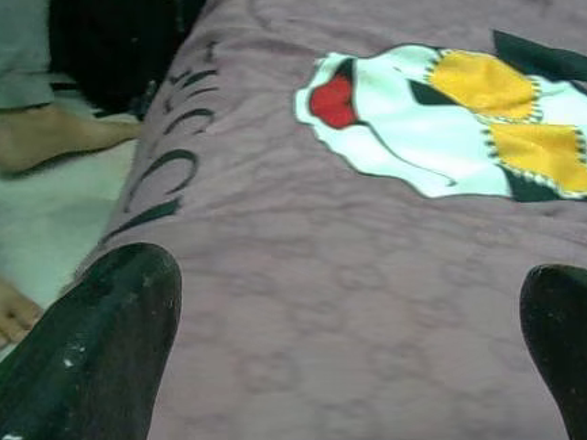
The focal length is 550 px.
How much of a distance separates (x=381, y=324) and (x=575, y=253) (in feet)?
0.28

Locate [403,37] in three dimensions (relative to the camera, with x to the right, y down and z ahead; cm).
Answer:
(7.2, -12.0, 36.4)

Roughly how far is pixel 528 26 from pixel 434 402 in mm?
348

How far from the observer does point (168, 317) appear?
100 millimetres

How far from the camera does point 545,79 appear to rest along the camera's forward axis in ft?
1.13

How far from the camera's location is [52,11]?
984 millimetres

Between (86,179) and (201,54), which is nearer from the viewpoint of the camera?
(201,54)

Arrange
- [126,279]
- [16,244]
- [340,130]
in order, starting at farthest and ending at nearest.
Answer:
1. [16,244]
2. [340,130]
3. [126,279]

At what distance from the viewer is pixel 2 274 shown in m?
0.78

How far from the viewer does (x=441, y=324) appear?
164 mm

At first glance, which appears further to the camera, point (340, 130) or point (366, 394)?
point (340, 130)

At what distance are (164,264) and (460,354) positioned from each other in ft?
0.32

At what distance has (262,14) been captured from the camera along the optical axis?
0.38 m

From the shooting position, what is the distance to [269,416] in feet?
0.46

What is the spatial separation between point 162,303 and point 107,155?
0.94 metres

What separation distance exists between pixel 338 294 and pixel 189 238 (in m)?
0.06

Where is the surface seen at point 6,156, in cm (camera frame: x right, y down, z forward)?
(-44.3, -9.7, 87.8)

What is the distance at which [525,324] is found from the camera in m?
0.10

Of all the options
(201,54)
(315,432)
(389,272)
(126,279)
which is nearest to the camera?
(126,279)

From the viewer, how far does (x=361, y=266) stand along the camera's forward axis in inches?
7.18

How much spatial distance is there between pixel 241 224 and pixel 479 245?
86 millimetres

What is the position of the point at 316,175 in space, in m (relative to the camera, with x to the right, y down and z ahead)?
(0.010, -0.019, 0.243)

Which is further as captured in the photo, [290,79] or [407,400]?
[290,79]
